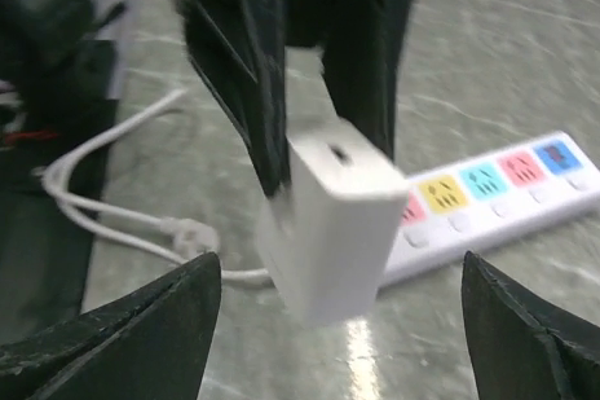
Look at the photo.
**If a person looks straight into the lens, is the white square plug adapter on their right side relative to the white plastic power strip?**
Yes

**If the white plastic power strip gets picked up only if it is not farther from the camera than the white square plug adapter, does the white plastic power strip get picked up?**
No

**If the robot was trying to centre the white plastic power strip, did its aim overshoot to the left?**
Yes

**Does `assert z(the white square plug adapter) <= z(the white plastic power strip)` pass, with z the distance along the camera's optical axis?**
Yes

